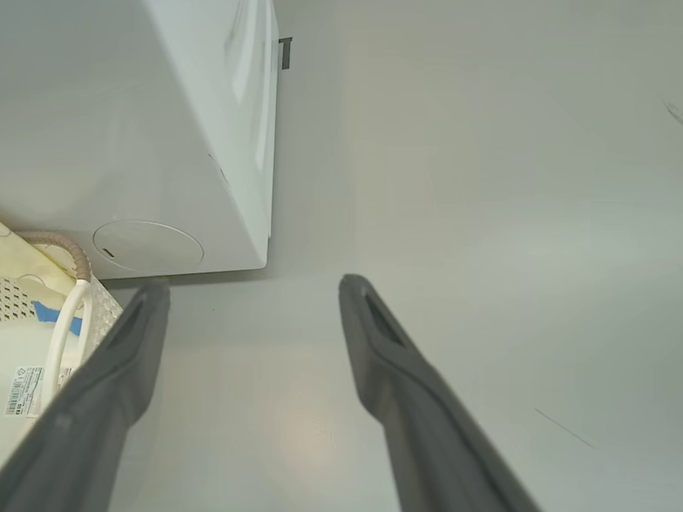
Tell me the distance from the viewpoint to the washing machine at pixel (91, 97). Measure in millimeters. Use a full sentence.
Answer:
The washing machine at pixel (91, 97) sits 228 mm from the camera.
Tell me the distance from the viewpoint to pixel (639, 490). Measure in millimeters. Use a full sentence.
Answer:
Pixel (639, 490) sits 359 mm from the camera.
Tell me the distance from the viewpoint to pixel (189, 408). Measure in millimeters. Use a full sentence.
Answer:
Pixel (189, 408) sits 398 mm from the camera.
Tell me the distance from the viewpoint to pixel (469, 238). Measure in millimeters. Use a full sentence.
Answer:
Pixel (469, 238) sits 469 mm from the camera.
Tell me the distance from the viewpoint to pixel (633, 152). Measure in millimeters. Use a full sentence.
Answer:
Pixel (633, 152) sits 506 mm from the camera.
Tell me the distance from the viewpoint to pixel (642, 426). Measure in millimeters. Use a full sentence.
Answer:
Pixel (642, 426) sits 380 mm from the camera.
